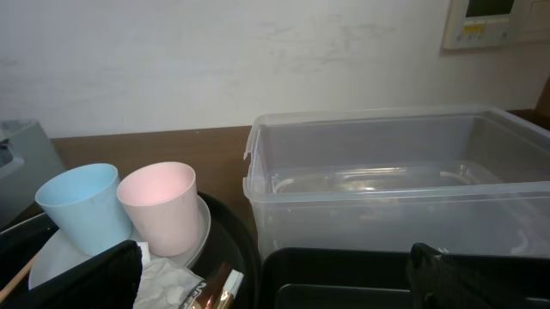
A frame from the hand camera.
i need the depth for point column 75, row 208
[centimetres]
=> 26.6 cm
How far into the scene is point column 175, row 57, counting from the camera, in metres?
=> 0.558 m
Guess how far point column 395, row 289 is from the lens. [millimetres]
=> 257 mm
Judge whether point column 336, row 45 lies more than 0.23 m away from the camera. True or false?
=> true
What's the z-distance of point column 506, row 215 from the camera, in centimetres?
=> 24.1 cm
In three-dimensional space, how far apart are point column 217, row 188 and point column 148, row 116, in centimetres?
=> 30.5 cm
